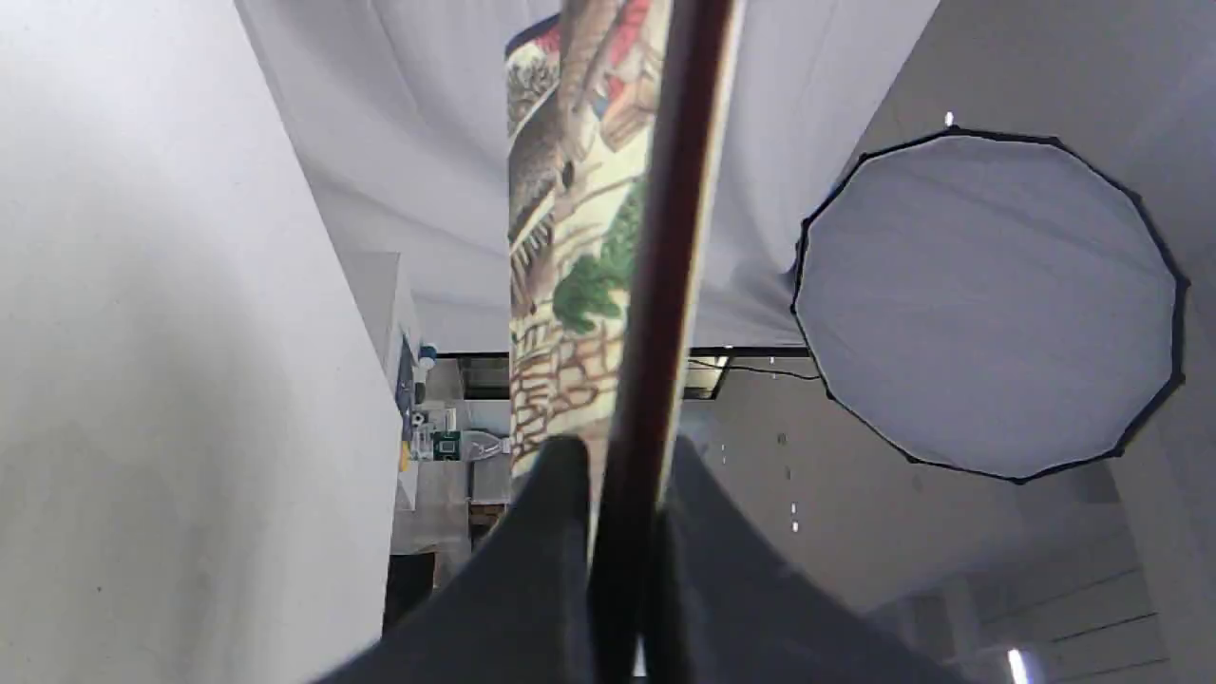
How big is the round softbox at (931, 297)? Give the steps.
Real size ~ 83.1 cm
Edges: (797, 282), (1180, 326)
Apparent size = sqrt((1180 - 797)**2 + (326 - 282)**2) = 386 px
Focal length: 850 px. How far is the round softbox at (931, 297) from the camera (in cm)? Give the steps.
Distance from the camera = focal length * real size / apparent size = 850 * 83.1 / 386 = 183.0 cm
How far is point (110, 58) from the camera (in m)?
0.251
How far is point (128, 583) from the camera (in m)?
0.270
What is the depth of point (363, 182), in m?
1.626
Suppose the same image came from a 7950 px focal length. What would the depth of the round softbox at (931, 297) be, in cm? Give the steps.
Distance from the camera = focal length * real size / apparent size = 7950 * 83.1 / 386 = 1711.5 cm
